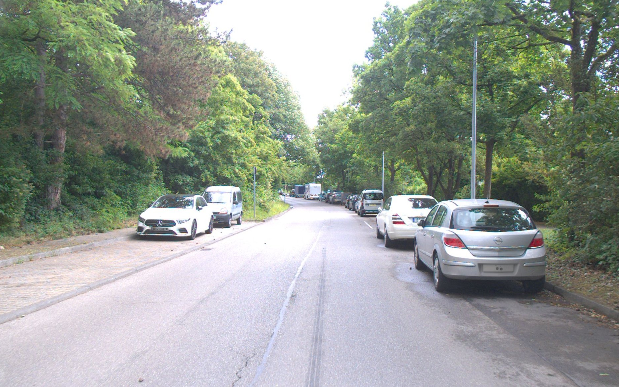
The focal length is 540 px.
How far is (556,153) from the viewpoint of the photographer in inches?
413

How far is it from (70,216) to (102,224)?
3.80 feet

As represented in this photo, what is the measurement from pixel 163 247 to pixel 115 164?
872 cm

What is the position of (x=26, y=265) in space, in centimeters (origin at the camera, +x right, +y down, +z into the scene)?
(-567, 137, 1080)

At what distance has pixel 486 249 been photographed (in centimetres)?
822

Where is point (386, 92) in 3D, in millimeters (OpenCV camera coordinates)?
(3893, -4911, 27189)

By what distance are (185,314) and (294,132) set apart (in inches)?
2341

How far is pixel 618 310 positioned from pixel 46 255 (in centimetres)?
1128

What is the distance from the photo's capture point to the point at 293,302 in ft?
25.0

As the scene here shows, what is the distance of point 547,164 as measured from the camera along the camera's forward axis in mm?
12571

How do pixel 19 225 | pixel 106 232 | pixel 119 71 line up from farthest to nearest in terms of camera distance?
1. pixel 106 232
2. pixel 19 225
3. pixel 119 71

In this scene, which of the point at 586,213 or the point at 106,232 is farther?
the point at 106,232

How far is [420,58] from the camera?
1128 centimetres

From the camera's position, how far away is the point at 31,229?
50.9ft

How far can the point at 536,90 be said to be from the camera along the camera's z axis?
18497 millimetres

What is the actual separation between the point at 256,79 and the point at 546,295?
184 ft

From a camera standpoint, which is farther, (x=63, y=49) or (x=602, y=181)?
(x=63, y=49)

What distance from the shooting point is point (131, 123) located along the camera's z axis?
21961 millimetres

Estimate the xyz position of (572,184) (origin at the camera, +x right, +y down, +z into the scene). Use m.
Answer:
(4.89, -0.17, 9.90)

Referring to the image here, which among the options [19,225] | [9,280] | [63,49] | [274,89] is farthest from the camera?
[274,89]

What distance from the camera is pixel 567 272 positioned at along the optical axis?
926 cm

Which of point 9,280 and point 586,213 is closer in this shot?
point 9,280

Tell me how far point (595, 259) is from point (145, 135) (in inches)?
655
